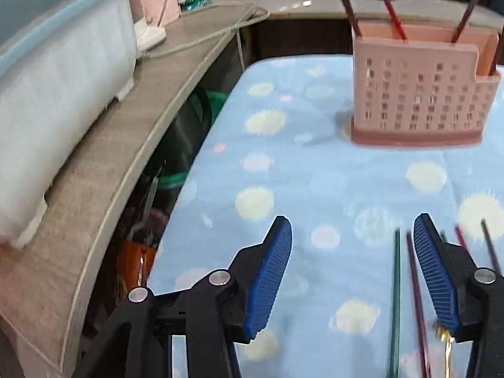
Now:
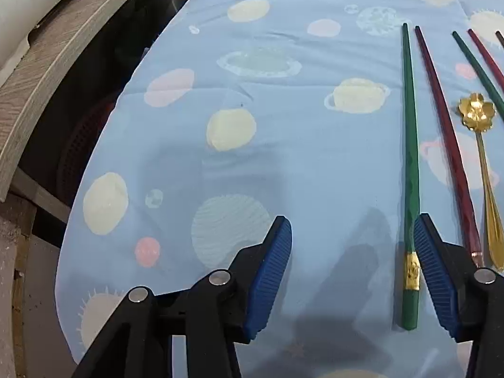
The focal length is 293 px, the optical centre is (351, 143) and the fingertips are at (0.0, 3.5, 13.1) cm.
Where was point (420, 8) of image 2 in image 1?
[413, 201]
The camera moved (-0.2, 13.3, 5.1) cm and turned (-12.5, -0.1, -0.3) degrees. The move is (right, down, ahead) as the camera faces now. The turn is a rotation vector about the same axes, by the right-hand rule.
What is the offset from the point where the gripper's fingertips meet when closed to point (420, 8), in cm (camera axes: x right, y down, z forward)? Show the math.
Match in image 1: (413, 201)
Lens distortion: too large to triangulate
Depth ~ 27.2 cm
Right of the camera ~ 7.1 cm
Down from the camera ~ -13.8 cm
Offset = (right, down, depth) - fingertips = (7.1, -13.8, 27.2) - (0.0, 3.5, 13.1) = (7.1, -17.3, 14.1) cm
Would closing now pinch that exact spot? no
